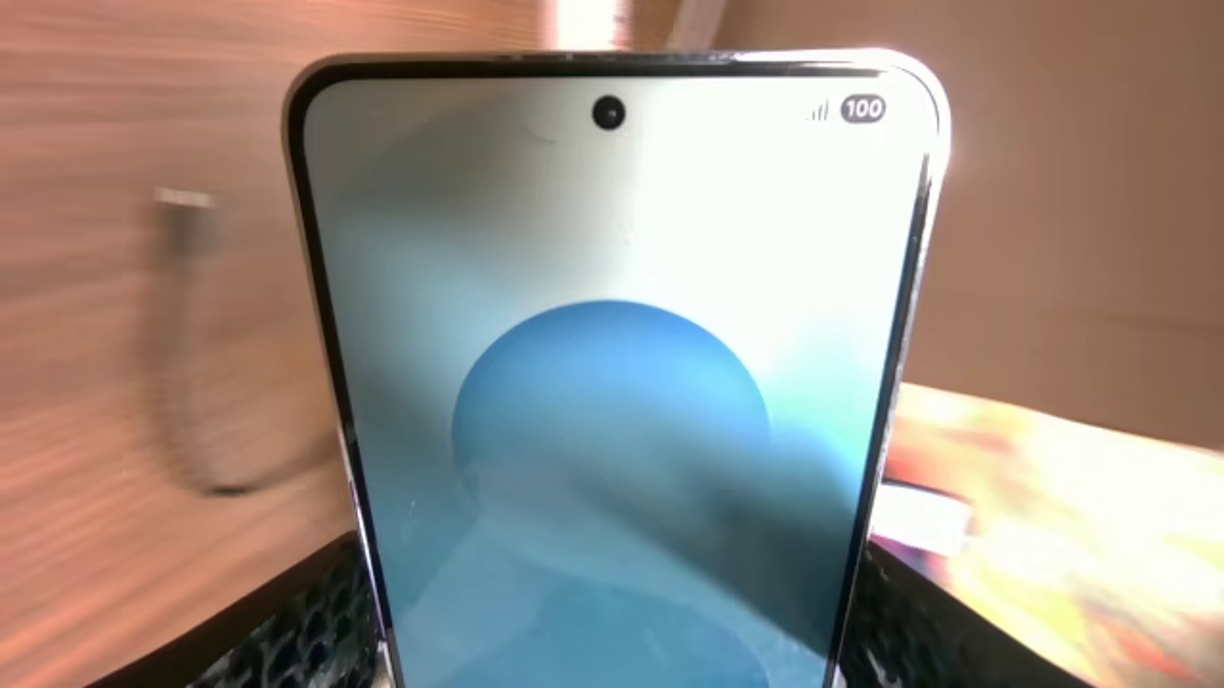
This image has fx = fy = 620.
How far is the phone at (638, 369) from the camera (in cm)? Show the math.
Actual size ≈ 7.2 cm
Opposite edges: (331, 369), (899, 369)
Apparent size = 899 − 331 = 568 px
Depth = focal length × actual size ÷ apparent size = 620 × 7.2 ÷ 568 = 7.9 cm
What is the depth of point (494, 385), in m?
0.079
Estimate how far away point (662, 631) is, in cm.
9.3
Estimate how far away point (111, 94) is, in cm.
25.3
